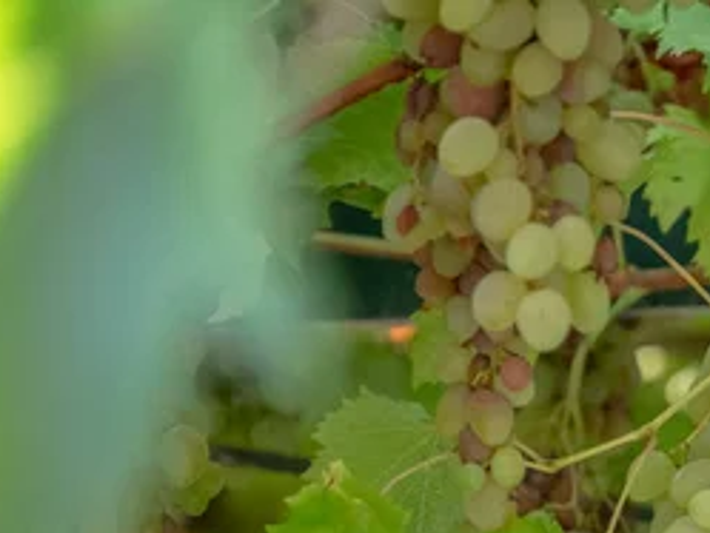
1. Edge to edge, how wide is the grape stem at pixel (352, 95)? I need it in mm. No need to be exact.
8 mm
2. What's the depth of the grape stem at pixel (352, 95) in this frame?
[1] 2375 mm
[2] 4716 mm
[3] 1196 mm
[3]
